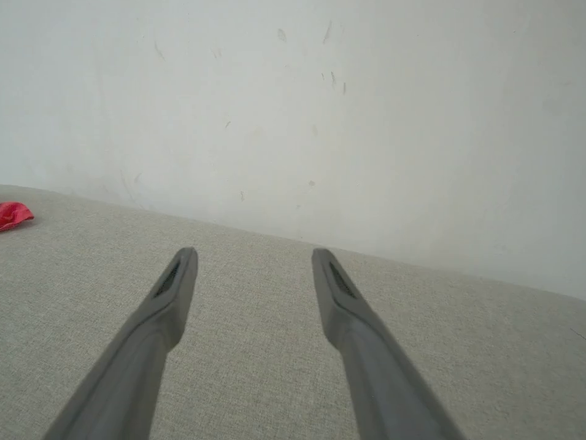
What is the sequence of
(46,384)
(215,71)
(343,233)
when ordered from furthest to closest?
(343,233)
(215,71)
(46,384)

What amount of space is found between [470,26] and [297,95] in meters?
0.227

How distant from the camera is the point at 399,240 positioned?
545 mm

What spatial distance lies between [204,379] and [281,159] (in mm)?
370

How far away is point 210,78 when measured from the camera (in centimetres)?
47.0

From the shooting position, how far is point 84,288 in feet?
0.918

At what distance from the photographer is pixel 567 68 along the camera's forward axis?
1.262ft

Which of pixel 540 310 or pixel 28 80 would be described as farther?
pixel 28 80

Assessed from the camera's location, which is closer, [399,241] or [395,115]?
[395,115]

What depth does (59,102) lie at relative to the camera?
541mm

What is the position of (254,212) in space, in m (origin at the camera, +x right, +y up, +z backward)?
(-0.075, 0.015, -0.575)

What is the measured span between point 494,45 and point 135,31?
1.668ft

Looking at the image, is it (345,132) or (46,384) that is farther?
(345,132)

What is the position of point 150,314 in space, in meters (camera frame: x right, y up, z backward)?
(-0.038, -0.026, -0.078)

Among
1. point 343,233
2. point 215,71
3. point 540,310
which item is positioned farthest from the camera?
point 343,233

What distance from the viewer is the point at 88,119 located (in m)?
0.548

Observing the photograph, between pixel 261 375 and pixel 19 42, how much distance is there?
0.716m

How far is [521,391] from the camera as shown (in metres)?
0.267

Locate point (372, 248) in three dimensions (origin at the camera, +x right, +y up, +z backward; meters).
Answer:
(0.139, -0.051, -0.562)

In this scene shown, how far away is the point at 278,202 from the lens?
1.823 ft

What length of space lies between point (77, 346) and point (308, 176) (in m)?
0.397

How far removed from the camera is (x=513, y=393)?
0.263 meters

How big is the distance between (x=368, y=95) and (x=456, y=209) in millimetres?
224
